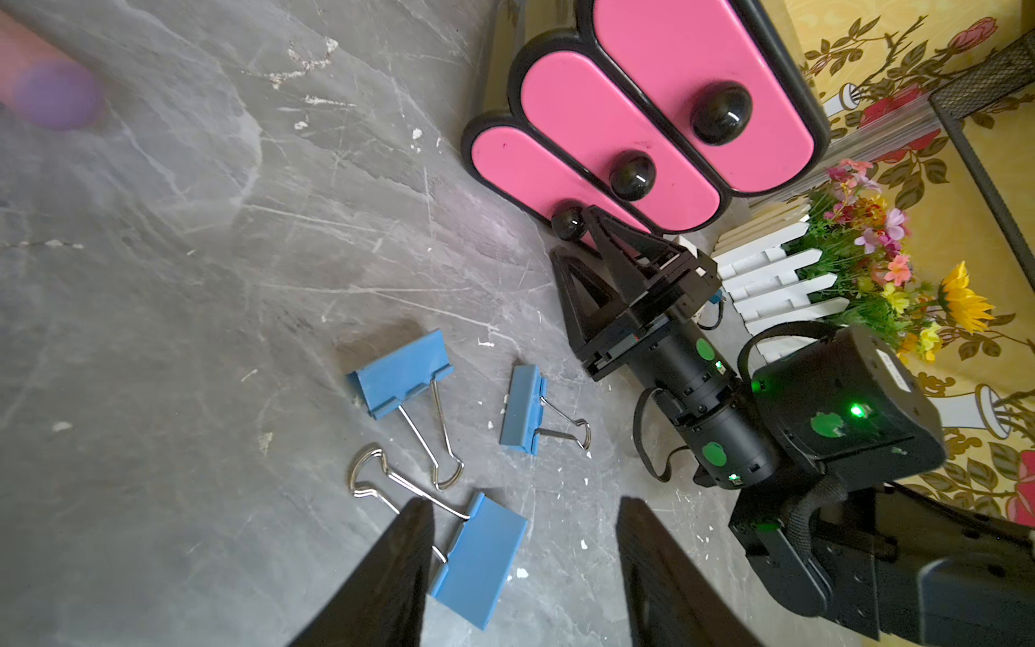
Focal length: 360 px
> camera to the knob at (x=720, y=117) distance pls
192 millimeters
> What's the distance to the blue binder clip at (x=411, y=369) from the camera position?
193 millimeters
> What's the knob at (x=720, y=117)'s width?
27 millimeters
